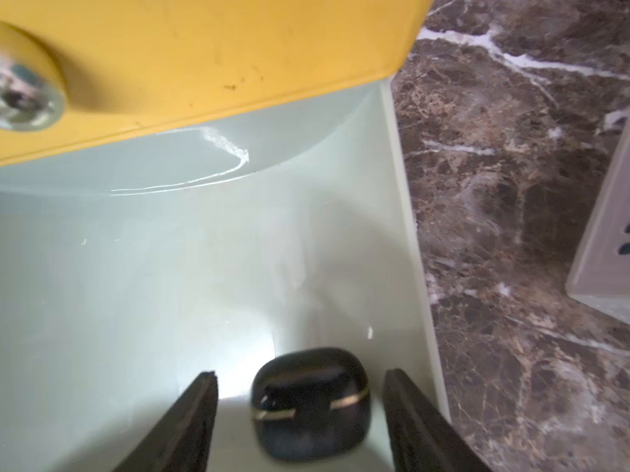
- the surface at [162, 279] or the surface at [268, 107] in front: surface at [268, 107]
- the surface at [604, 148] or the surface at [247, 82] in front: surface at [247, 82]
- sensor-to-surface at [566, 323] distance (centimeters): 17.2
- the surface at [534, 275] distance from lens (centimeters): 17.8
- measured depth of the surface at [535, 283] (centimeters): 17.7
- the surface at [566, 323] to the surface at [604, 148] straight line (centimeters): 11.1
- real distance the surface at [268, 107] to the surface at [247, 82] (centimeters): 2.1
